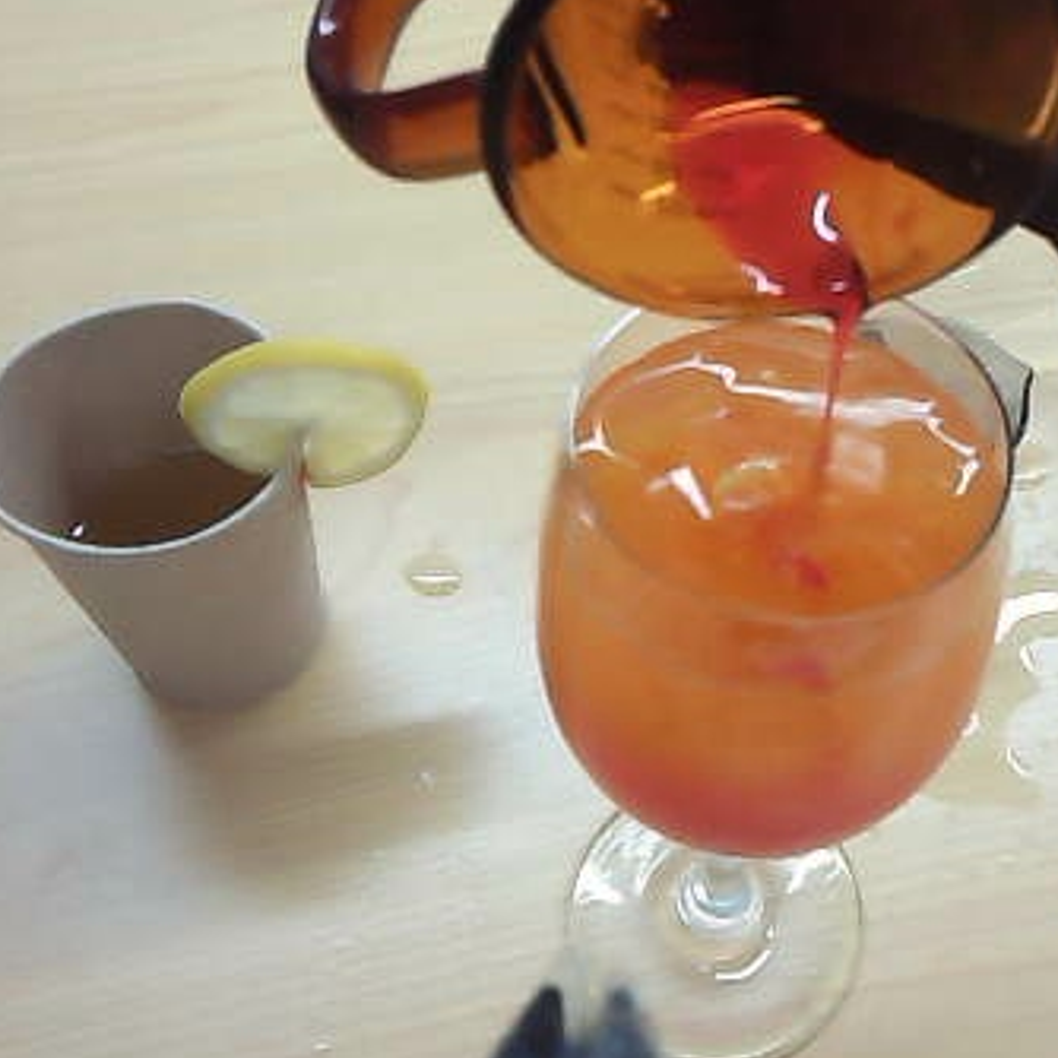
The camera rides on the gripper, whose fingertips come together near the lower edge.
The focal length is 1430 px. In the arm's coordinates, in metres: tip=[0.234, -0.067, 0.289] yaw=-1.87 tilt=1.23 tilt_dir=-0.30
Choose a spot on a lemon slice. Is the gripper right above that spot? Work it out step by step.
Lemon slice: pixel (305, 410)
Spot straight below the gripper: below the image
Error right in the image ≈ -0.086 m
Error up in the image ≈ 0.191 m
Image right, in the arm's axes = (cos(yaw), sin(yaw)) = (cos(-1.87), sin(-1.87)) = (-0.295, -0.956)
Image up, in the arm's axes = (-sin(yaw), cos(yaw)) = (0.956, -0.295)
Move = error right × image right + error up × image up = -0.086 × (-0.295, -0.956) + 0.191 × (0.956, -0.295) = (0.208, 0.026) m
Target = tip + move = (0.234, -0.067) + (0.208, 0.026) = (0.442, -0.041) m
Distance to move = √(0.208² + 0.026²) = 0.210 m
Lined up (within 0.02 m)? 0.210 ≥ 0.02, so no
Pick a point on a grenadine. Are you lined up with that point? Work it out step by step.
Grenadine: pixel (847, 286)
Spot straight below the gripper: below the image
Error right in the image ≈ 0.023 m
Error up in the image ≈ 0.090 m
Image right, in the arm's axes = (cos(yaw), sin(yaw)) = (cos(-1.87), sin(-1.87)) = (-0.295, -0.956)
Image up, in the arm's axes = (-sin(yaw), cos(yaw)) = (0.956, -0.295)
Move = error right × image right + error up × image up = 0.023 × (-0.295, -0.956) + 0.090 × (0.956, -0.295) = (0.079, -0.049) m
Target = tip + move = (0.234, -0.067) + (0.079, -0.049) = (0.313, -0.116) m
Distance to move = √(0.079² + (-0.049)²) = 0.093 m
Lined up (within 0.02 m)? 0.093 ≥ 0.02, so no
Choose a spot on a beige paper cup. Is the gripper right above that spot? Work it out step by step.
Beige paper cup: pixel (156, 486)
Spot straight below the gripper: below the image
Error right in the image ≈ -0.143 m
Error up in the image ≈ 0.216 m
Image right, in the arm's axes = (cos(yaw), sin(yaw)) = (cos(-1.87), sin(-1.87)) = (-0.295, -0.956)
Image up, in the arm's axes = (-sin(yaw), cos(yaw)) = (0.956, -0.295)
Move = error right × image right + error up × image up = -0.143 × (-0.295, -0.956) + 0.216 × (0.956, -0.295) = (0.249, 0.073) m
Target = tip + move = (0.234, -0.067) + (0.249, 0.073) = (0.483, 0.006) m
Distance to move = √(0.249² + 0.073²) = 0.259 m
Lined up (within 0.02 m)? 0.259 ≥ 0.02, so no
